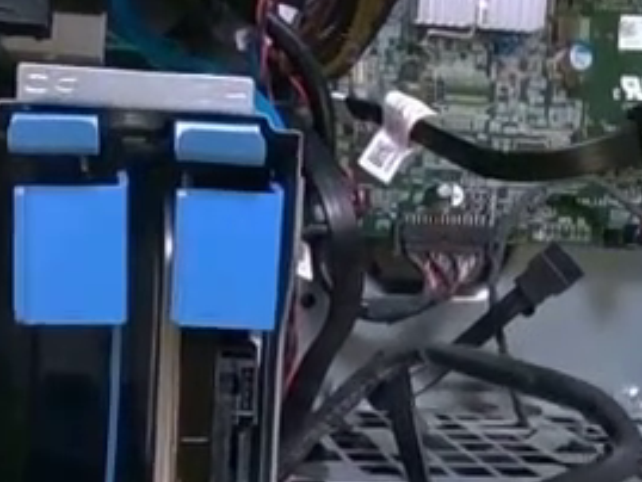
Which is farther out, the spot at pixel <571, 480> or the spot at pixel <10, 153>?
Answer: the spot at pixel <571, 480>
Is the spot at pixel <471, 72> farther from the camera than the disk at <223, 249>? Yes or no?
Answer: yes
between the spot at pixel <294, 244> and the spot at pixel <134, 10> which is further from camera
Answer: the spot at pixel <134, 10>
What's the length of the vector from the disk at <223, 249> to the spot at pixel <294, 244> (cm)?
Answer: 1.5 cm
